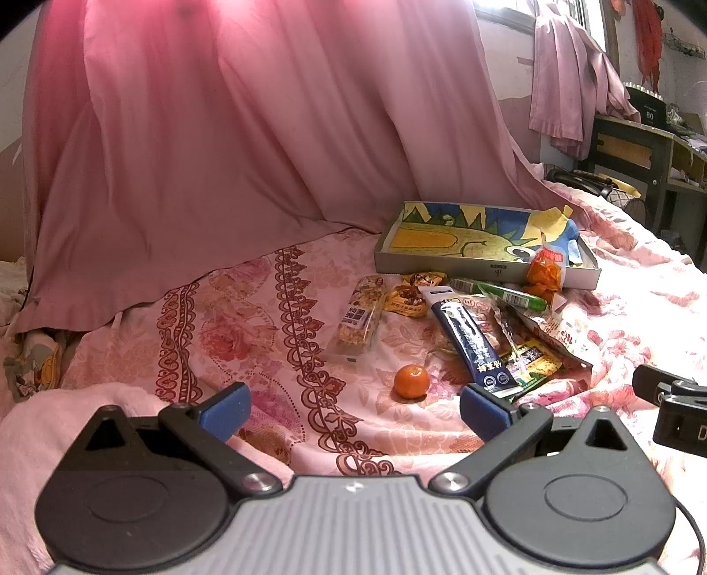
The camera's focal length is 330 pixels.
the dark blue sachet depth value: 31 cm
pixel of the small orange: [411, 381]
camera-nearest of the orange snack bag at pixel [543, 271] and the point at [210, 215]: the orange snack bag at pixel [543, 271]
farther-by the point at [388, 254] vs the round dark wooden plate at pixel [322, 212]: not visible
